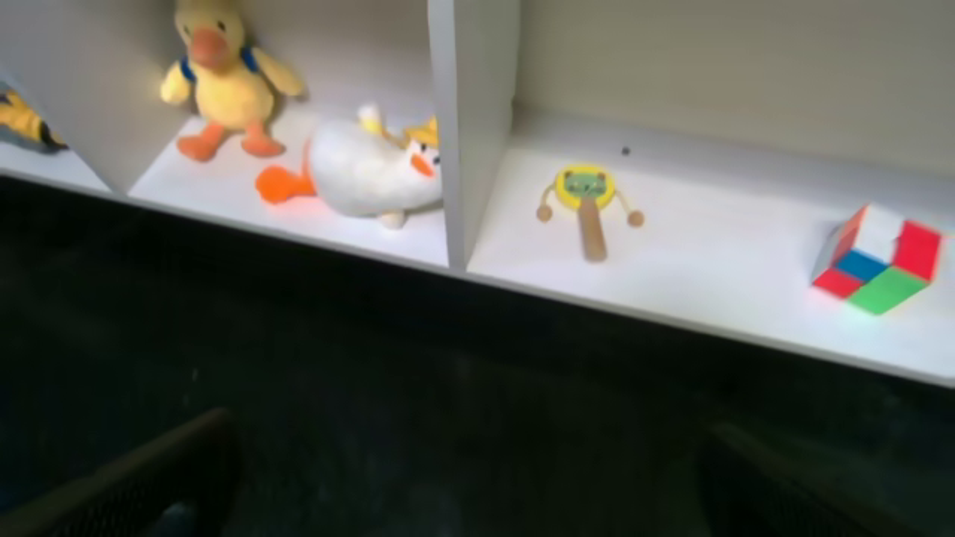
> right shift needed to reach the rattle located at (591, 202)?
Yes.
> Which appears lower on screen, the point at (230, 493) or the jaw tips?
The point at (230, 493) is lower in the camera image.
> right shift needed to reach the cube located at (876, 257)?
Yes.
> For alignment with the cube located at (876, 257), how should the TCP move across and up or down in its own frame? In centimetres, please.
To center the cube located at (876, 257) on the tool axis, the gripper moves 26.7 cm to the right and 7.2 cm down.
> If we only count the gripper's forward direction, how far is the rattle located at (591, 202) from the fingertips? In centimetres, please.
31.8 cm more.
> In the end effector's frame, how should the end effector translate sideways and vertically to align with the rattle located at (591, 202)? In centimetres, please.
The gripper should go 9.2 cm to the right and 6.8 cm down.
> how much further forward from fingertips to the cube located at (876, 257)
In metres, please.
Still 0.226 m.
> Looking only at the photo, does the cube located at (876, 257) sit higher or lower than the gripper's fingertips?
The cube located at (876, 257) is higher in the photo.
